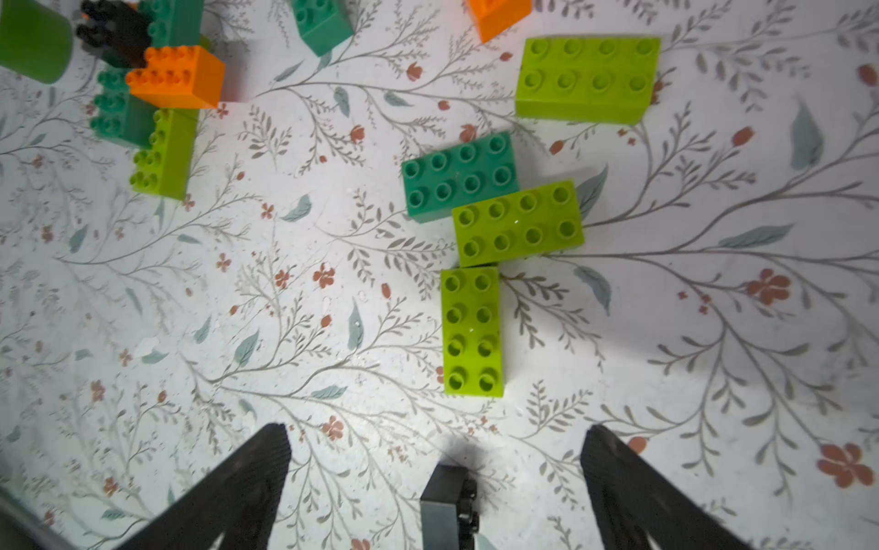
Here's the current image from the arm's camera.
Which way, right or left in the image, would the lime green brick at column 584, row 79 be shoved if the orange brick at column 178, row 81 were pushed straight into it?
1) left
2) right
2)
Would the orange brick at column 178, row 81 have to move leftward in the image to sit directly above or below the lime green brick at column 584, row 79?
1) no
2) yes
1)
